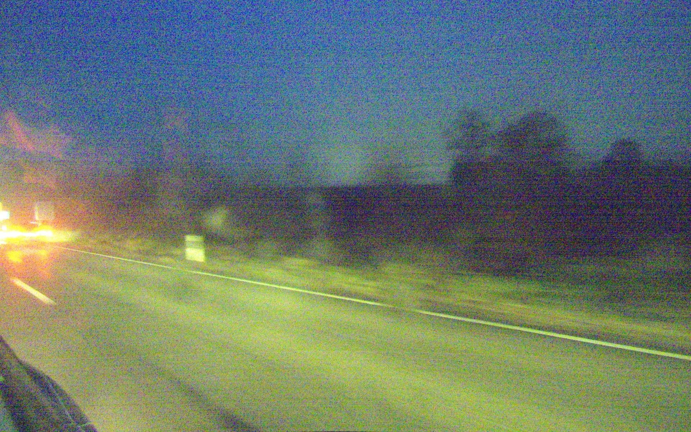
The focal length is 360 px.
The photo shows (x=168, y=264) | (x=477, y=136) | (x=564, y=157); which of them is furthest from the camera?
(x=168, y=264)

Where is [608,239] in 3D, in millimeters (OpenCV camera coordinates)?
(5557, 497, 7427)

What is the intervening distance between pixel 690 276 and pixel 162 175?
80.0 ft

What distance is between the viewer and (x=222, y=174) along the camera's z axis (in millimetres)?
19682

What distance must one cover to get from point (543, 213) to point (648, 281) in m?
2.26

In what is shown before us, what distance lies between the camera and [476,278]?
816 centimetres

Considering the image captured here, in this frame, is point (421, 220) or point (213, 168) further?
point (213, 168)

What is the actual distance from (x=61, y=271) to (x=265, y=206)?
23.8 feet

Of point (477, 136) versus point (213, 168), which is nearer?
point (477, 136)

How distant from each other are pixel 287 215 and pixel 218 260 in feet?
10.9

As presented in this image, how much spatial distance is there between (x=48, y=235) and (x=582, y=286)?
80.6 feet

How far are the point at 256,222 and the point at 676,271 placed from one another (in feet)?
48.3

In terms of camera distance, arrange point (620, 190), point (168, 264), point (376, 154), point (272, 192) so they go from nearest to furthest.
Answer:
point (620, 190), point (376, 154), point (168, 264), point (272, 192)

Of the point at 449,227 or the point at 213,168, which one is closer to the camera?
the point at 449,227

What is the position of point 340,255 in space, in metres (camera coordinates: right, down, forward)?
(0.01, 1.30, 11.82)

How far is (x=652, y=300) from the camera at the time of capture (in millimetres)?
5963

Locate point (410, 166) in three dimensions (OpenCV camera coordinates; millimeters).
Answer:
(2113, -1408, 10847)

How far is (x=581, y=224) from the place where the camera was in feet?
26.2

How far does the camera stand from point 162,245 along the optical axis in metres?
21.1

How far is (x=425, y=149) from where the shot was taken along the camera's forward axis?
10687 mm

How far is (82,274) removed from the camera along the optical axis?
35.4ft

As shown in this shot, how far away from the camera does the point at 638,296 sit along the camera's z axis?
19.9 feet

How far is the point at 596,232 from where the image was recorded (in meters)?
7.66
